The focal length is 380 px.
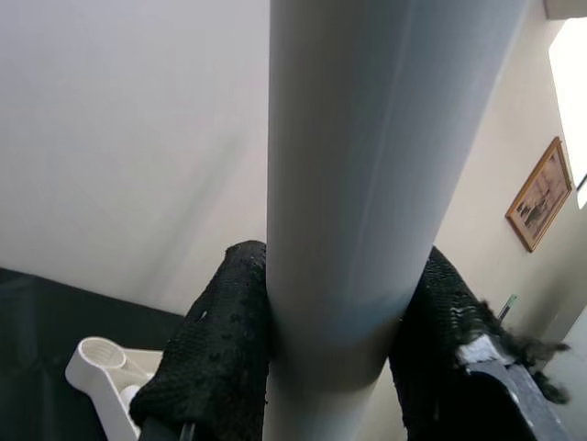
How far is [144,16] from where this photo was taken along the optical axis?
0.50 m

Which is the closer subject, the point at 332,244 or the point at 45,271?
the point at 332,244

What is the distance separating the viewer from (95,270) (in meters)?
0.59

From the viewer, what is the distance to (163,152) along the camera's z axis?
588mm

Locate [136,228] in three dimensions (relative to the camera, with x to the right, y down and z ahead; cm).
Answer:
(-26.1, 1.5, 61.0)

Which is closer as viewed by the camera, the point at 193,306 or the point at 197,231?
the point at 193,306

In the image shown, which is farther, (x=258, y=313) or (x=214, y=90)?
(x=214, y=90)

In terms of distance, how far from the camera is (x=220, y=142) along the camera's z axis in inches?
25.31

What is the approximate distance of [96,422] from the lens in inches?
15.03

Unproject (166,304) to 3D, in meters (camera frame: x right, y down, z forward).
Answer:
(-0.246, 0.162, 0.709)

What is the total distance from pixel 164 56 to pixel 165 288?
399 mm

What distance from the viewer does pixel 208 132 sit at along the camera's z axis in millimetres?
621

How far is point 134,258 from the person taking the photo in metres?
0.63

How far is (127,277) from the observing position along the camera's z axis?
63.5cm

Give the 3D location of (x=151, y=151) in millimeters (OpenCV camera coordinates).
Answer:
(-222, -104, 576)

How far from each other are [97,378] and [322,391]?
0.40 metres

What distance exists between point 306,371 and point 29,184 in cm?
55.6

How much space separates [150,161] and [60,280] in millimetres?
227

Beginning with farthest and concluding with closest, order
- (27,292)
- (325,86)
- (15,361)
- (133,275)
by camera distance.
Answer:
(133,275)
(27,292)
(15,361)
(325,86)

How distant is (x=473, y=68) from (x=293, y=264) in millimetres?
40

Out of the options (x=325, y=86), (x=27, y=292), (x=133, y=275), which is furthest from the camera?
(x=133, y=275)

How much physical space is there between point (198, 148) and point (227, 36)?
18.0 cm

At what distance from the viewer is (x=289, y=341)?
0.238 ft
